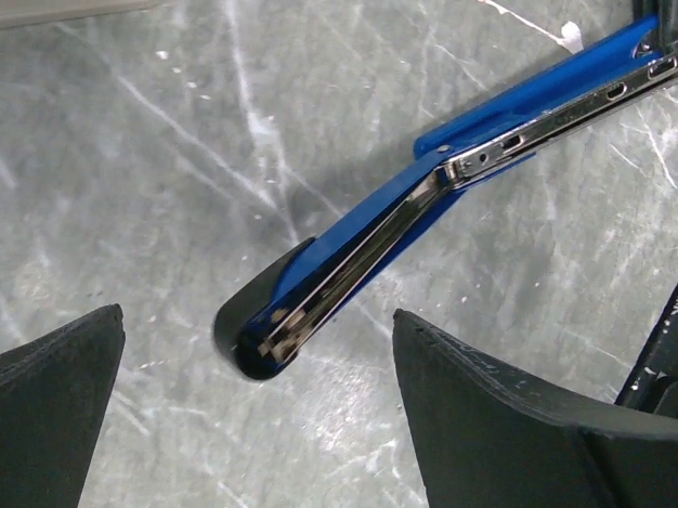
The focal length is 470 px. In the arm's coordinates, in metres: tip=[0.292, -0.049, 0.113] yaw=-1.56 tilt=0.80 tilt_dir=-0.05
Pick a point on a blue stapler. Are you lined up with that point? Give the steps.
Blue stapler: pixel (663, 48)
Spot straight below the gripper: (254, 300)
Offset right in the picture ~ 0.206 m
Offset up in the picture ~ 0.120 m
Picture right, in the arm's axes = (cos(yaw), sin(yaw)) = (cos(-1.56), sin(-1.56)) = (0.011, -1.000)
Picture up, in the arm's axes = (-sin(yaw), cos(yaw)) = (1.000, 0.011)
Move = offset right * picture right + offset up * picture up = 0.206 * (0.011, -1.000) + 0.120 * (1.000, 0.011) = (0.122, -0.205) m
New position = tip + move = (0.292, -0.049) + (0.122, -0.205) = (0.414, -0.254) m
Distance to move = sqrt(0.122**2 + (-0.205)**2) = 0.239 m
Lined up (within 0.02 m)? 0.239 >= 0.02, so no
